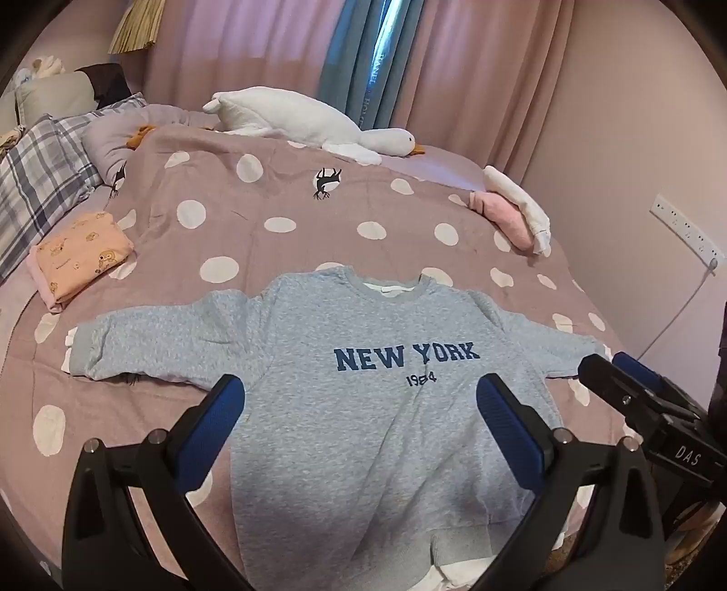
What is the distance between the surface at (400, 222) and the surface at (520, 98), measured point to point? Give it in inches. Approximately 52 inches
Estimate depth: the surface at (295, 378). Give it in inches. Approximately 11 inches
Depth-wise, the surface at (400, 222) or the surface at (473, 307): which comes first? The surface at (473, 307)
Quick sanity check: the surface at (396, 534) more than 15 inches out from the camera? Nope
Please tell me the depth of the surface at (250, 123) as seen from the camera. Give it in inches. Approximately 24 inches
